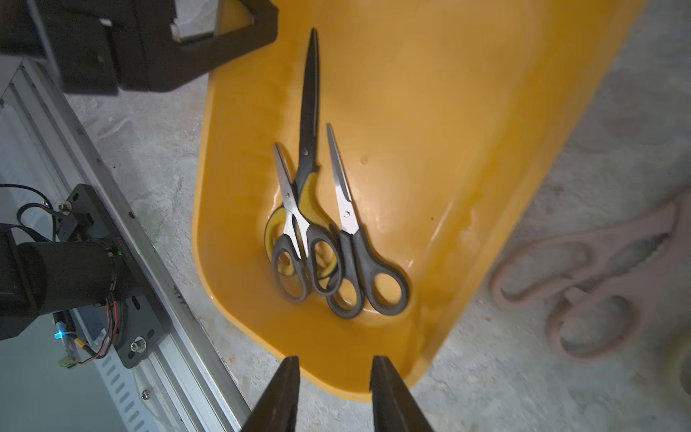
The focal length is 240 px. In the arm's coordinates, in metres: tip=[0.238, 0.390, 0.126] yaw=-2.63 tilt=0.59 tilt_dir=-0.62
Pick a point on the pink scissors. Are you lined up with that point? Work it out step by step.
Pink scissors: at (608, 243)
Going straight down, the gripper lands at: (373, 303)
Error right in the image ≈ 0.150 m
Error up in the image ≈ 0.042 m
Image right, in the arm's axes = (cos(yaw), sin(yaw)) = (cos(-2.63), sin(-2.63)) = (-0.872, -0.490)
Image up, in the arm's axes = (-sin(yaw), cos(yaw)) = (0.490, -0.872)
Move = error right × image right + error up × image up = 0.150 × (-0.872, -0.490) + 0.042 × (0.490, -0.872) = (-0.110, -0.110) m
New position = tip + move = (0.238, 0.390) + (-0.110, -0.110) = (0.128, 0.280) m
Length of the move = √((-0.110)² + (-0.110)²) = 0.156 m
Lined up (within 0.02 m)? 0.156 ≥ 0.02, so no
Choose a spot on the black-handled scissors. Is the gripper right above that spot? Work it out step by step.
Black-handled scissors: at (363, 264)
Going straight down, the gripper lands at: (373, 303)
Error right in the image ≈ -0.007 m
Error up in the image ≈ 0.027 m
Image right, in the arm's axes = (cos(yaw), sin(yaw)) = (cos(-2.63), sin(-2.63)) = (-0.872, -0.490)
Image up, in the arm's axes = (-sin(yaw), cos(yaw)) = (0.490, -0.872)
Move = error right × image right + error up × image up = -0.007 × (-0.872, -0.490) + 0.027 × (0.490, -0.872) = (0.019, -0.020) m
New position = tip + move = (0.238, 0.390) + (0.019, -0.020) = (0.257, 0.370) m
Length of the move = √(0.019² + (-0.020)²) = 0.028 m
Lined up (within 0.02 m)? 0.028 ≥ 0.02, so no
